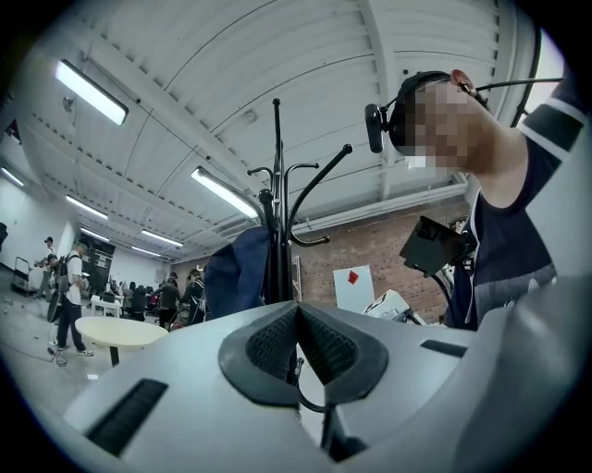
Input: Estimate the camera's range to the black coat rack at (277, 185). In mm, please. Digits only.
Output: 337
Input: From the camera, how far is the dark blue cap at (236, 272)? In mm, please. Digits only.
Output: 216
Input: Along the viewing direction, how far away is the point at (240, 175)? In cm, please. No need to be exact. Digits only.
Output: 167
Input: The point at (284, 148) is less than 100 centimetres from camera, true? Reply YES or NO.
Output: NO
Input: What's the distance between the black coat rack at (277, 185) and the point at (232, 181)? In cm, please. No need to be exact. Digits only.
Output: 206
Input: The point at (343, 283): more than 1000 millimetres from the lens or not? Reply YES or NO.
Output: YES
